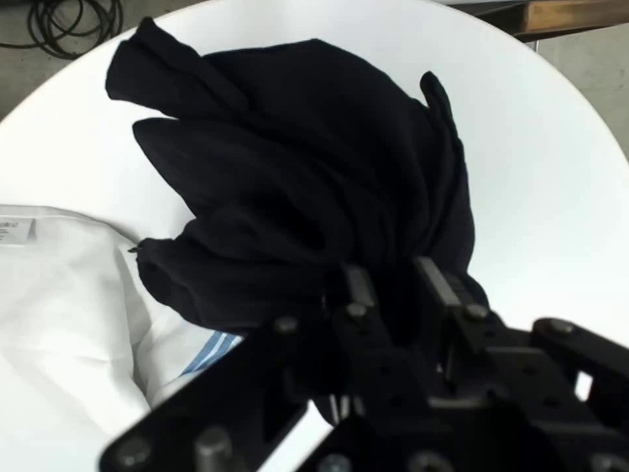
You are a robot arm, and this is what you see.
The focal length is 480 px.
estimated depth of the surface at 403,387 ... 0.094 meters.
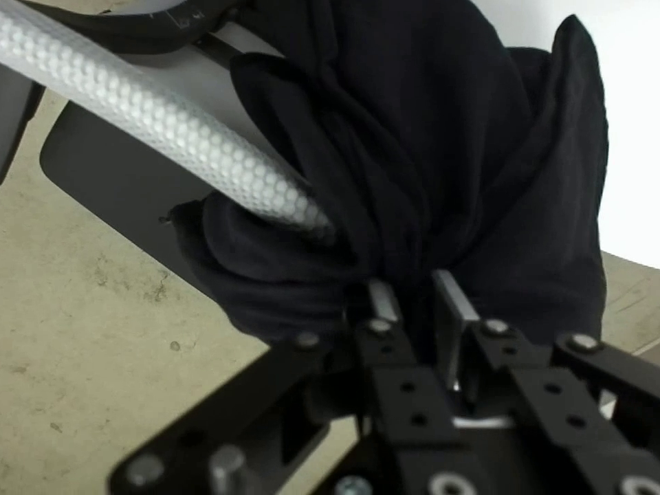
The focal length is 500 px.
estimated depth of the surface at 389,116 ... 0.161 meters.
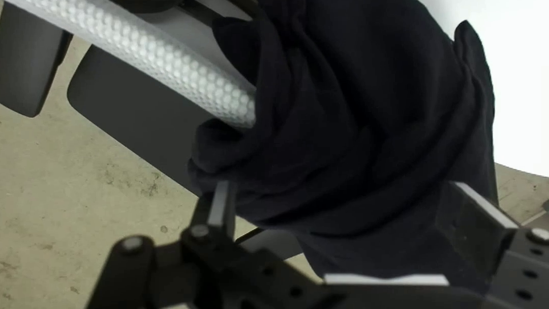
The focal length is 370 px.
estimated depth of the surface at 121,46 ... 0.176 meters.
